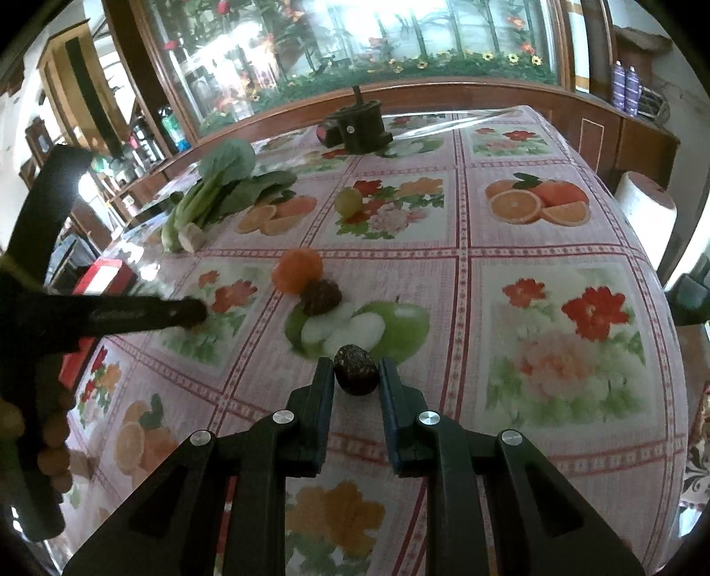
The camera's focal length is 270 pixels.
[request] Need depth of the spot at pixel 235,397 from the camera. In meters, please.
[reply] 0.139 meters.
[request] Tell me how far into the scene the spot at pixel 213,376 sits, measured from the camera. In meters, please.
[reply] 0.152 meters.
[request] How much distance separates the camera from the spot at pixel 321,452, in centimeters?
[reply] 6.7 centimeters.
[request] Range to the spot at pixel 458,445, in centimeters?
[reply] 6.1 centimeters.
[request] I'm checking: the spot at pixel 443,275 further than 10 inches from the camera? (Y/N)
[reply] N.
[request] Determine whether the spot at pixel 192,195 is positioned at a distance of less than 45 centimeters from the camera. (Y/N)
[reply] Y.
